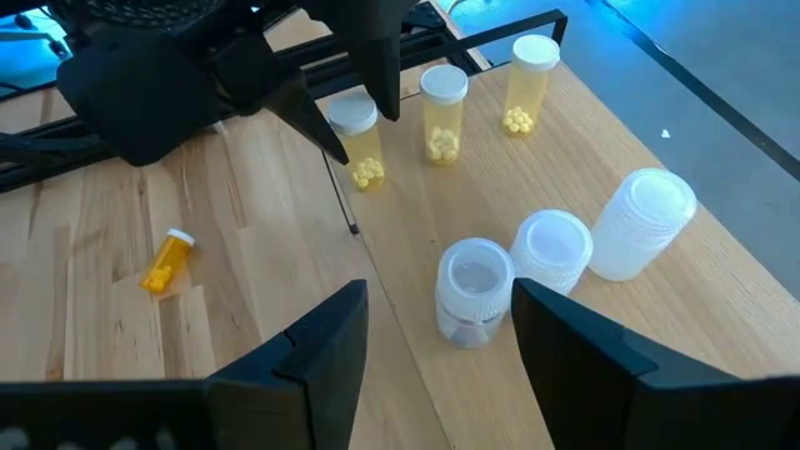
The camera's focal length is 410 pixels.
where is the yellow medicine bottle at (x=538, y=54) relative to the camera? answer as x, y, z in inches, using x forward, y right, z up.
(9.2, 3.0, 3.9)

